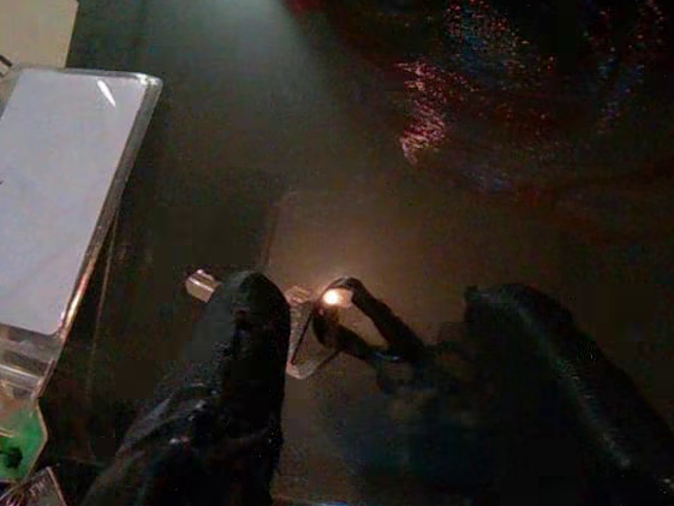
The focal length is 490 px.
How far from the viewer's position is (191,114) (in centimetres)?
15.4

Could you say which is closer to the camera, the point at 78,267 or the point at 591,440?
the point at 591,440

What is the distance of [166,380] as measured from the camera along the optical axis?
6.7 cm

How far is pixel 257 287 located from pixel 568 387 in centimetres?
5.2

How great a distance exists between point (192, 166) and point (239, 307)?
0.085 metres

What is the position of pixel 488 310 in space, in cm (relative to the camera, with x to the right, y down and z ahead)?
(2.9, 1.1, 9.1)

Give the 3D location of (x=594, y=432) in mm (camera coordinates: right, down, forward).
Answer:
(34, 23, 62)

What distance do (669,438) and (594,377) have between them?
11mm

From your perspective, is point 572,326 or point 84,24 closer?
point 572,326

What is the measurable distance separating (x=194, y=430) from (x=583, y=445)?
0.051 m

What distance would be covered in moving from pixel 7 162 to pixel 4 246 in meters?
0.029

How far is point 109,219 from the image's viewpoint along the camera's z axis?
0.146 m

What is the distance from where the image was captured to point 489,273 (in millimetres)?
122

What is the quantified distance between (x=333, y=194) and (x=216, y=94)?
0.051 m

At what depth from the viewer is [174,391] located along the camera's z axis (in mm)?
65

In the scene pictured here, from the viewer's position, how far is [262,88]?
0.153 meters

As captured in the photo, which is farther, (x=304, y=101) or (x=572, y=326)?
(x=304, y=101)

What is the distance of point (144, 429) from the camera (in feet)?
0.200

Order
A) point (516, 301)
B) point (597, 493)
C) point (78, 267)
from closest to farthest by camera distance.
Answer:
point (597, 493)
point (516, 301)
point (78, 267)

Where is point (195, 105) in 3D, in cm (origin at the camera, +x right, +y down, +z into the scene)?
(-4.5, -4.7, 15.4)

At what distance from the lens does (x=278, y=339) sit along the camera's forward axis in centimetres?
8.1

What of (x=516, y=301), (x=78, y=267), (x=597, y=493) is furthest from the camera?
(x=78, y=267)

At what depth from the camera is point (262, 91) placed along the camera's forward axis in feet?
0.500
